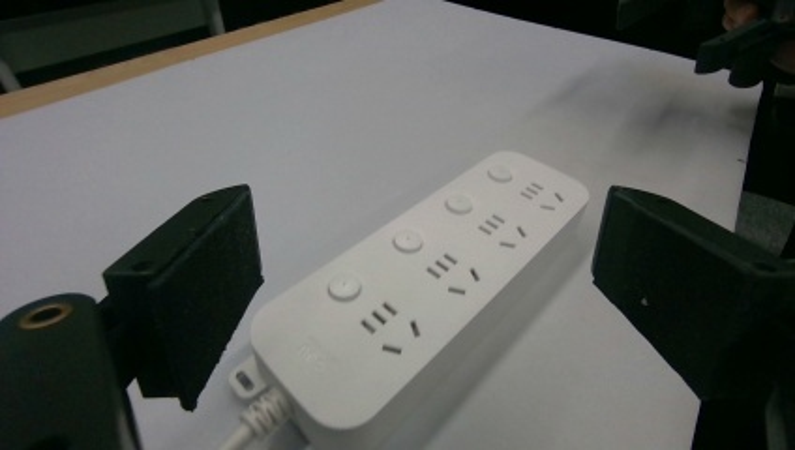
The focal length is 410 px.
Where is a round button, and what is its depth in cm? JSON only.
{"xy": [407, 240], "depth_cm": 20.9}
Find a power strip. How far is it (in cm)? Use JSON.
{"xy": [362, 336], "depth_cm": 16.9}
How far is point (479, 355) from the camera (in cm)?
19.6
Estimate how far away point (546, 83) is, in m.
0.435
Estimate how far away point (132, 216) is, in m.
0.262
